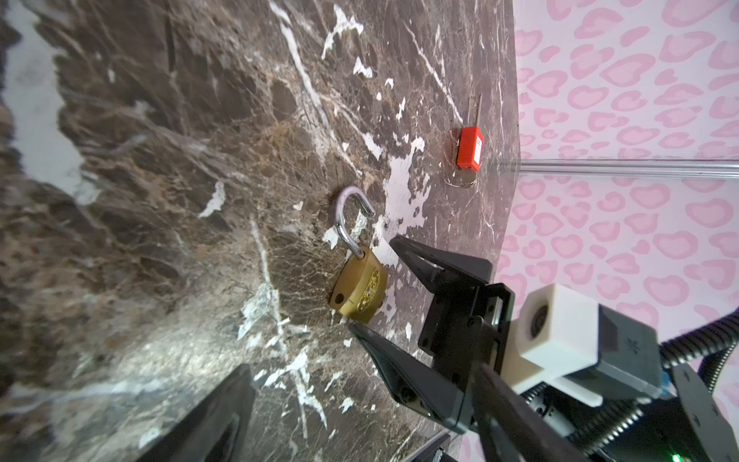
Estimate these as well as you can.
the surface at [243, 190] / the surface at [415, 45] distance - 7.6 in
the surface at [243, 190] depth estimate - 4.8 in
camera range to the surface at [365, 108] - 7.2 in
